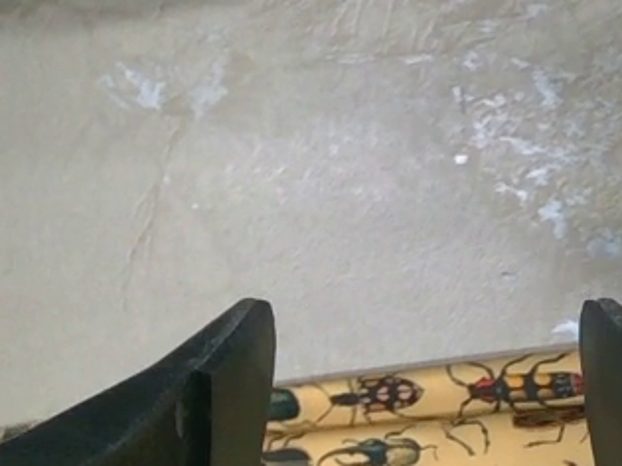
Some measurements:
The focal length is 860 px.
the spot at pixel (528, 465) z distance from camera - 21.5 centimeters
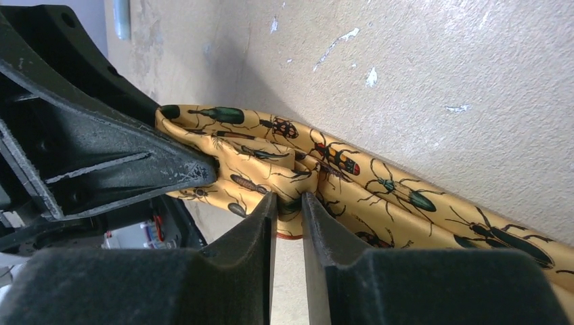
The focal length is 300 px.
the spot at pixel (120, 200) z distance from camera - 15.6 centimeters
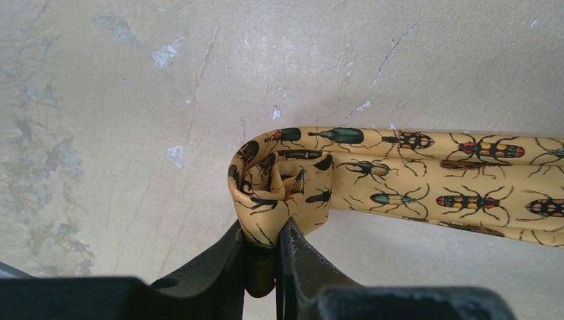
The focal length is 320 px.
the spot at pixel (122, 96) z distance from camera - 23.5 centimeters
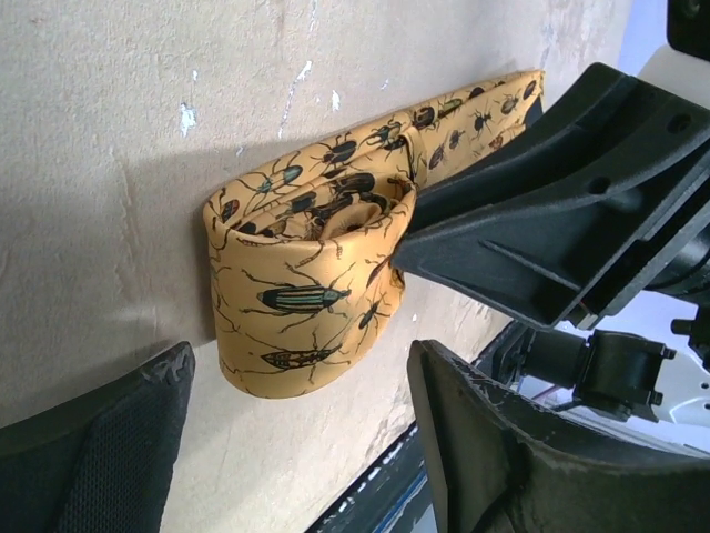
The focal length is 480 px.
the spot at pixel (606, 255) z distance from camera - 19.2 centimeters
